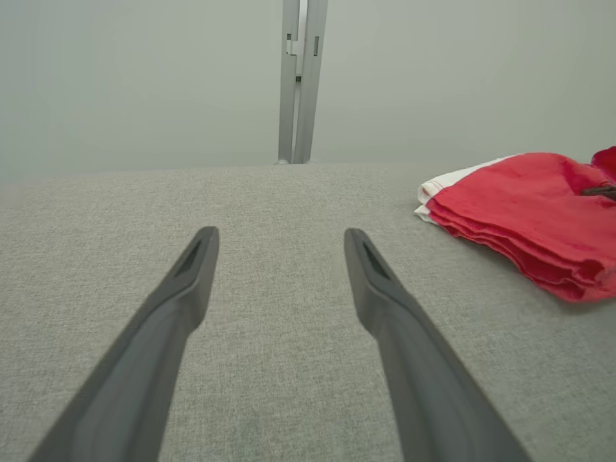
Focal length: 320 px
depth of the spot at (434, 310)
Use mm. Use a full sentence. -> The spot at (434, 310) appears at a camera distance of 230 mm.
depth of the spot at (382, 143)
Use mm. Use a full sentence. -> The spot at (382, 143) appears at a camera distance of 778 mm.
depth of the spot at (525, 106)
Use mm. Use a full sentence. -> The spot at (525, 106) appears at a camera distance of 815 mm.
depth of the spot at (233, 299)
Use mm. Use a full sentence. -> The spot at (233, 299) appears at a camera distance of 217 mm.
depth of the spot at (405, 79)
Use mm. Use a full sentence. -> The spot at (405, 79) appears at a camera distance of 696 mm.
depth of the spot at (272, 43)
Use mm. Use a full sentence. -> The spot at (272, 43) appears at a camera distance of 596 mm.
